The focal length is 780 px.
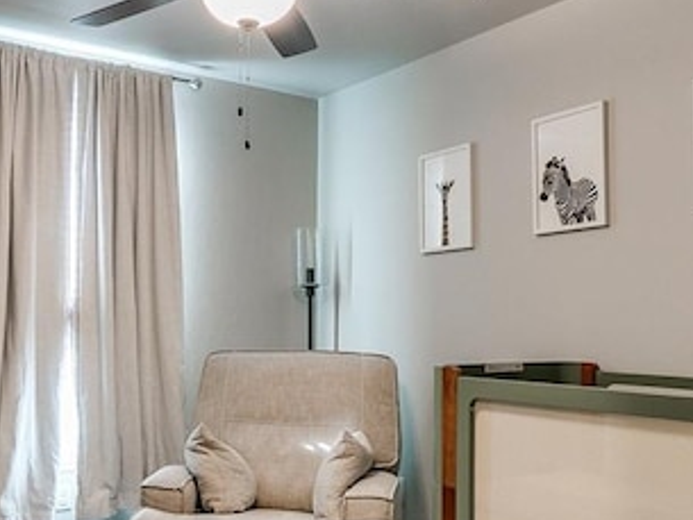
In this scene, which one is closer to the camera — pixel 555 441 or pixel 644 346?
pixel 555 441

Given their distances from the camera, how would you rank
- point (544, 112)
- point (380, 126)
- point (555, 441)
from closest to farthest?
point (555, 441) < point (544, 112) < point (380, 126)

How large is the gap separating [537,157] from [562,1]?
580mm

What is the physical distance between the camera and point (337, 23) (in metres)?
3.23

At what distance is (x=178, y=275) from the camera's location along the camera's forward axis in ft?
11.9

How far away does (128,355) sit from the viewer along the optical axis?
11.2ft

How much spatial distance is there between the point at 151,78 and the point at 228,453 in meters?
1.78

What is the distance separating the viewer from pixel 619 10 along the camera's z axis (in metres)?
2.88

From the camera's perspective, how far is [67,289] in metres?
3.35

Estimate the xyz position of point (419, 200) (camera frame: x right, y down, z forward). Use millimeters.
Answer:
(327, -264, 3647)

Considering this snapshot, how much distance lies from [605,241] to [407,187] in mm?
1110

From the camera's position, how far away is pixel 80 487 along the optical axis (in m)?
3.25

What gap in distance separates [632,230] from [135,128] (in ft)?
7.13

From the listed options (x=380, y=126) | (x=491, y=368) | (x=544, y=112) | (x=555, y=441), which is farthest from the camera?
(x=380, y=126)

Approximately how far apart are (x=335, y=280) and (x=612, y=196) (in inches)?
65.1

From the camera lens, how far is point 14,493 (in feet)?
10.2

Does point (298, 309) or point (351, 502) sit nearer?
point (351, 502)

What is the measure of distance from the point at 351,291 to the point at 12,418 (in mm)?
1734

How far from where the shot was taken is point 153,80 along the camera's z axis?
366 cm

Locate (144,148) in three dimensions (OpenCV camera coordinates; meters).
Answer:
(-0.93, -0.50, 3.60)

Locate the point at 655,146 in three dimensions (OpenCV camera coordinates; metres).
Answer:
(1.04, -0.38, 2.74)

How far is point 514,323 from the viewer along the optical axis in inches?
125

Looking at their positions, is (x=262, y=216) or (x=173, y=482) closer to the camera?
(x=173, y=482)
